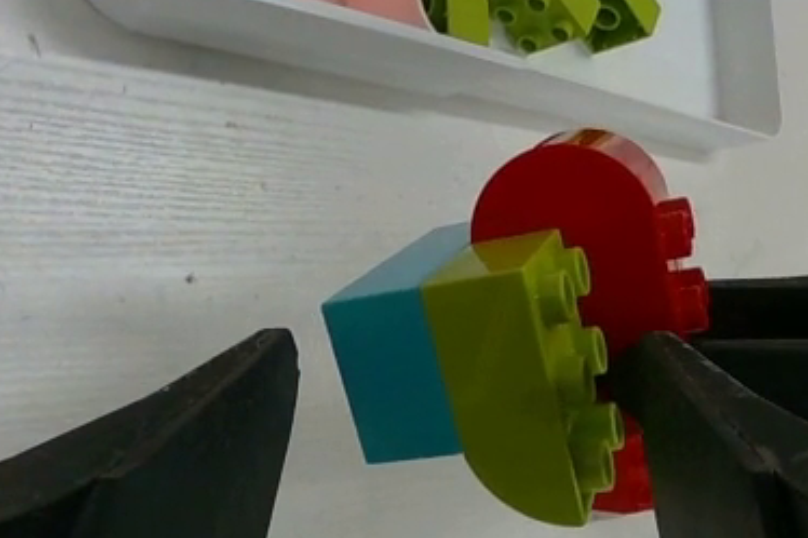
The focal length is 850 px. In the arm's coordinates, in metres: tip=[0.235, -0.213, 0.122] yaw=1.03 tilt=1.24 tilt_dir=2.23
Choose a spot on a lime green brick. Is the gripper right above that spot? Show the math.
Lime green brick: at (521, 364)
Where the gripper would land: (477, 348)
Offset right in the picture ≈ 0.002 m
Offset up in the picture ≈ -0.003 m
Picture right, in the arm's axes = (cos(yaw), sin(yaw)) = (cos(1.03), sin(1.03)) = (0.515, 0.857)
Picture up, in the arm's axes = (-sin(yaw), cos(yaw)) = (-0.857, 0.515)
Move = offset right × picture right + offset up × picture up = 0.002 × (0.515, 0.857) + (-0.003) × (-0.857, 0.515) = (0.004, 0.000) m
Target = tip + move = (0.235, -0.213) + (0.004, 0.000) = (0.239, -0.213) m
Length of the move = √(0.004² + 0.000²) = 0.004 m
Lined up (within 0.02 m)? 0.004 < 0.02, so yes
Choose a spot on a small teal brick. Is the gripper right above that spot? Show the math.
Small teal brick: at (372, 318)
Where the gripper would land: (477, 348)
Offset right in the picture ≈ -0.014 m
Offset up in the picture ≈ 0.006 m
Picture right, in the arm's axes = (cos(yaw), sin(yaw)) = (cos(1.03), sin(1.03)) = (0.515, 0.857)
Picture up, in the arm's axes = (-sin(yaw), cos(yaw)) = (-0.857, 0.515)
Move = offset right × picture right + offset up × picture up = -0.014 × (0.515, 0.857) + 0.006 × (-0.857, 0.515) = (-0.012, -0.009) m
Target = tip + move = (0.235, -0.213) + (-0.012, -0.009) = (0.223, -0.222) m
Length of the move = √((-0.012)² + (-0.009)²) = 0.015 m
Lined up (within 0.02 m)? 0.015 < 0.02, so yes
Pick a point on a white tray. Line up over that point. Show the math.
White tray: at (681, 87)
Where the gripper would land: (477, 348)
Offset right in the picture ≈ 0.266 m
Offset up in the picture ≈ 0.159 m
Picture right, in the arm's axes = (cos(yaw), sin(yaw)) = (cos(1.03), sin(1.03)) = (0.515, 0.857)
Picture up, in the arm's axes = (-sin(yaw), cos(yaw)) = (-0.857, 0.515)
Move = offset right × picture right + offset up × picture up = 0.266 × (0.515, 0.857) + 0.159 × (-0.857, 0.515) = (0.001, 0.310) m
Target = tip + move = (0.235, -0.213) + (0.001, 0.310) = (0.236, 0.097) m
Length of the move = √(0.001² + 0.310²) = 0.310 m
Already lined up (within 0.02 m)? 0.310 ≥ 0.02, so no
